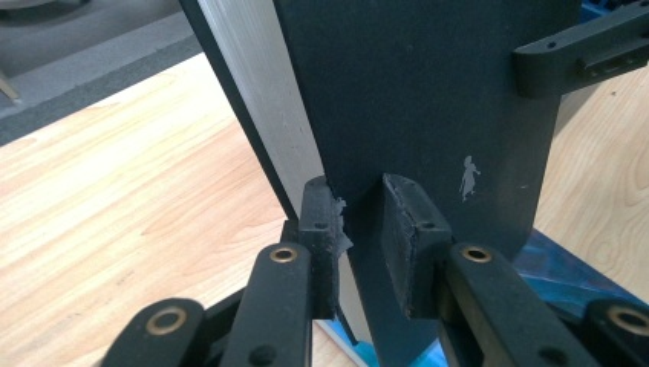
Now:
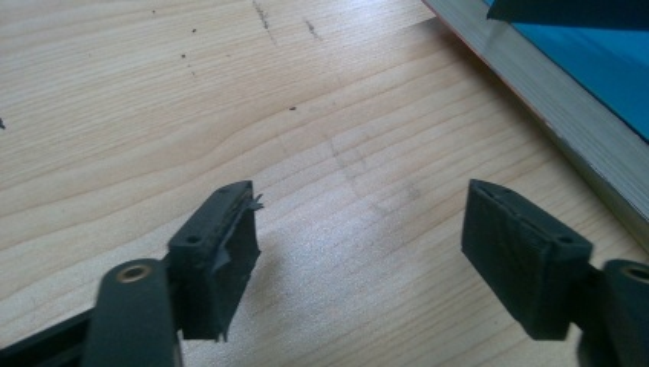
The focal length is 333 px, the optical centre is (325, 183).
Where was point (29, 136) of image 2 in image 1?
out of view
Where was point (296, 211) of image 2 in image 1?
out of view
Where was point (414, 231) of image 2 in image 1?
out of view
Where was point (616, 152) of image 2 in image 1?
out of view
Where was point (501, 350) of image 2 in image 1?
out of view
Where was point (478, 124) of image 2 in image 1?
out of view
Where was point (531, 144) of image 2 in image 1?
out of view
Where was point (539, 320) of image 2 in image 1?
on the gripper
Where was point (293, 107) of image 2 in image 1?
out of view
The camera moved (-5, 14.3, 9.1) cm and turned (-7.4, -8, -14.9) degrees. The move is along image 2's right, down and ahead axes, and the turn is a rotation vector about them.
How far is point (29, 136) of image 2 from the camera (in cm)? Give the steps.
In image 1: out of view, so can't triangulate
Depth ≈ 13.9 cm
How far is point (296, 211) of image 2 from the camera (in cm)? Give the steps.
In image 1: out of view, so can't triangulate
Depth ≈ 13.0 cm
